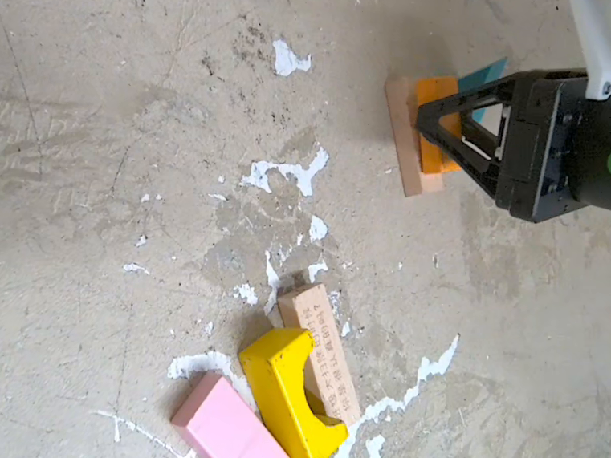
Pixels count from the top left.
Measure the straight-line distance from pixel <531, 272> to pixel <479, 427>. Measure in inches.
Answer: Around 5.5 in.
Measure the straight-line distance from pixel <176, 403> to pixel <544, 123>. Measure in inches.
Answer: Around 8.5 in.
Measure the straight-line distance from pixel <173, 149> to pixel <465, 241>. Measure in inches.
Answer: Around 9.7 in.
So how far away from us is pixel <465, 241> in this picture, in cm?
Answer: 42.6 cm.
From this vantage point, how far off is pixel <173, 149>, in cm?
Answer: 26.9 cm from the camera.
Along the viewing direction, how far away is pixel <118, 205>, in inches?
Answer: I'd estimate 9.7 in.
